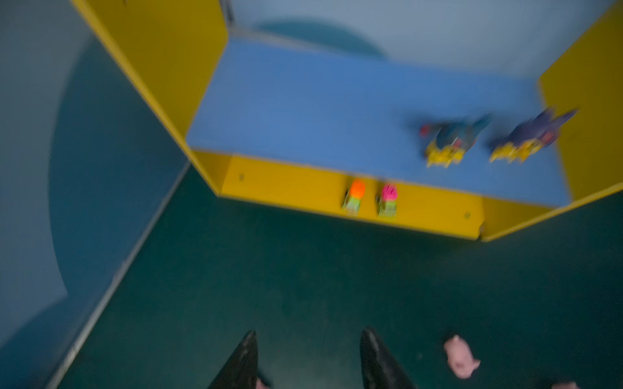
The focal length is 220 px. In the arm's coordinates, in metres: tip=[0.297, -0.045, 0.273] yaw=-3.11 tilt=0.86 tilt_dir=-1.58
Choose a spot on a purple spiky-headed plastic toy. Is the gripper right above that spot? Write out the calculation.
Purple spiky-headed plastic toy: at (535, 134)
Going straight down, the gripper lands at: (299, 315)
Error right in the picture ~ 0.238 m
Error up in the picture ~ 0.165 m
Picture right, in the arm's axes = (cos(yaw), sin(yaw)) = (cos(-3.11), sin(-3.11)) = (-1.000, -0.032)
Picture up, in the arm's axes = (-sin(yaw), cos(yaw)) = (0.032, -1.000)
Move = error right * picture right + error up * picture up = 0.238 * (-1.000, -0.032) + 0.165 * (0.032, -1.000) = (-0.233, -0.173) m
Target = tip + move = (0.297, -0.045) + (-0.233, -0.173) = (0.064, -0.218) m
Distance to move = sqrt((-0.233)**2 + (-0.173)**2) = 0.290 m
Lined up (within 0.02 m)? 0.290 >= 0.02, so no
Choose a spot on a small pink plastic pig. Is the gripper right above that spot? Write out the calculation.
Small pink plastic pig: at (461, 362)
Going straight down, the gripper lands at: (299, 315)
Error right in the picture ~ 0.225 m
Error up in the picture ~ -0.056 m
Picture right, in the arm's axes = (cos(yaw), sin(yaw)) = (cos(-3.11), sin(-3.11)) = (-1.000, -0.032)
Picture up, in the arm's axes = (-sin(yaw), cos(yaw)) = (0.032, -1.000)
Move = error right * picture right + error up * picture up = 0.225 * (-1.000, -0.032) + (-0.056) * (0.032, -1.000) = (-0.227, 0.049) m
Target = tip + move = (0.297, -0.045) + (-0.227, 0.049) = (0.070, 0.004) m
Distance to move = sqrt((-0.227)**2 + 0.049**2) = 0.232 m
Lined up (within 0.02 m)? 0.232 >= 0.02, so no
